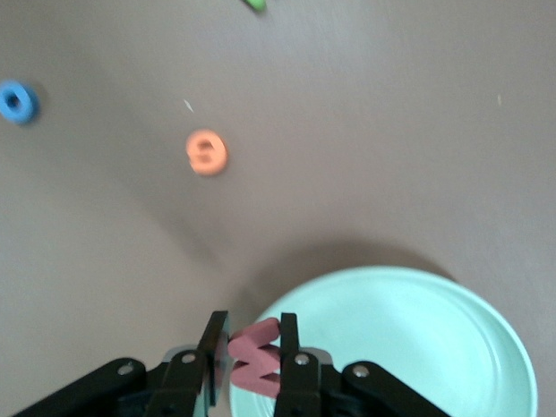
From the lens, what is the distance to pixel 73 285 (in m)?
0.261

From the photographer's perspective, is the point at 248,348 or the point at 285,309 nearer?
the point at 248,348

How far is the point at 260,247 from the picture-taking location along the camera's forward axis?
0.241 meters

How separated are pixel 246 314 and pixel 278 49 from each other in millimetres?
182

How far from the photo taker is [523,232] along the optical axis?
22.4 centimetres

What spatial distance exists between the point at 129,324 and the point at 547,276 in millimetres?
298

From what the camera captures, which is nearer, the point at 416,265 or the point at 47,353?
the point at 416,265

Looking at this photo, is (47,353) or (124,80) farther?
(47,353)

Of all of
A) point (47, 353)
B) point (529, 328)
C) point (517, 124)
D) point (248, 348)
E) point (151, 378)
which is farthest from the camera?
point (47, 353)

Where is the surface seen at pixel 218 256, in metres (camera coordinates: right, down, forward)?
(-0.042, 0.034, 0.246)

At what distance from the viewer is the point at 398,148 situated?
0.221 metres

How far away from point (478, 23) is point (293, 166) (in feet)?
0.455

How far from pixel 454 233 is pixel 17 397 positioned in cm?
36.6

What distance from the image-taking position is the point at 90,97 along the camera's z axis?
23.2 centimetres

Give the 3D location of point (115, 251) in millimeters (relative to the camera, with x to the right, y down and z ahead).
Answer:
(-119, 32, 253)

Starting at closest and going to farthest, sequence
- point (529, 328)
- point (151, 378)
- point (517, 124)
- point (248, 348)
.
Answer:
point (151, 378), point (248, 348), point (517, 124), point (529, 328)

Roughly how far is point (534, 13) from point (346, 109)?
0.389 feet

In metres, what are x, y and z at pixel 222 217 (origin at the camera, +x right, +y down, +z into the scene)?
(-0.038, 0.006, 0.240)

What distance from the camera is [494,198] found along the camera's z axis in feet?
0.726

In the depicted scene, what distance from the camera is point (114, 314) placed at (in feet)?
0.863

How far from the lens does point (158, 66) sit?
224 mm

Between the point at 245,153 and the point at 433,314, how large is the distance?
16.6 centimetres

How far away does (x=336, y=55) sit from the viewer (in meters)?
0.213
